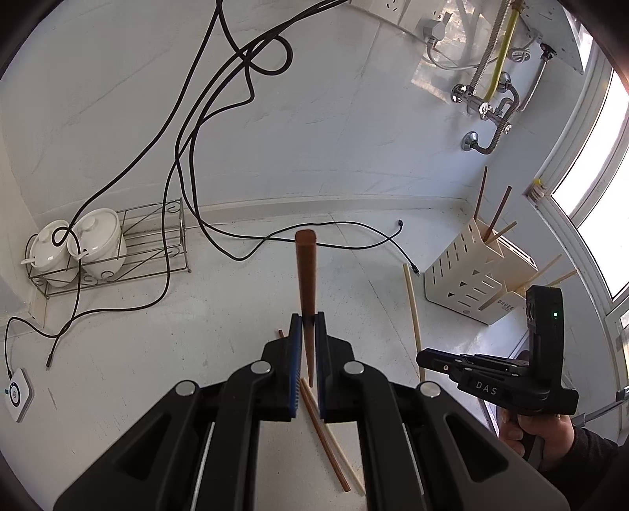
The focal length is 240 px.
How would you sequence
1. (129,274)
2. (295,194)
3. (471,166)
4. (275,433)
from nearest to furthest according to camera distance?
(275,433)
(129,274)
(295,194)
(471,166)

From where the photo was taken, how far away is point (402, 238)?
20.81 inches

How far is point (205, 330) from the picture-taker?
0.994 ft

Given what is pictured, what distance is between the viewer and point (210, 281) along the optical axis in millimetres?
350

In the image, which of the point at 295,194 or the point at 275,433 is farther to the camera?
the point at 295,194

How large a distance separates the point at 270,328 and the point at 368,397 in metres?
0.283

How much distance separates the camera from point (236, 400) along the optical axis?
61mm

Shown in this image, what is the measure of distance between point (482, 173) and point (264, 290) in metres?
0.783

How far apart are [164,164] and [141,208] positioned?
3.62 inches

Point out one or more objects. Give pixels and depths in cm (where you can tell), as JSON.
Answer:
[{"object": "holder", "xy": [468, 271], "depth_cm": 34.8}, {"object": "brown chopstick", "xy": [306, 283]}]

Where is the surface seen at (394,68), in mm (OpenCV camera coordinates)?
(135, -316, 278)

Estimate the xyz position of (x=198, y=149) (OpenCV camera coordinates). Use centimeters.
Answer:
(-16.5, -16.8, 30.0)

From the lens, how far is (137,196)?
307 mm

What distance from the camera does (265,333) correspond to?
32.4 cm

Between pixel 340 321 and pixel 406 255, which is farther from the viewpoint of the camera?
pixel 406 255

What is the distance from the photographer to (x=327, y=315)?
0.366 metres

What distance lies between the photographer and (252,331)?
321 millimetres

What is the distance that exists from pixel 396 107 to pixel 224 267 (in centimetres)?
41.0
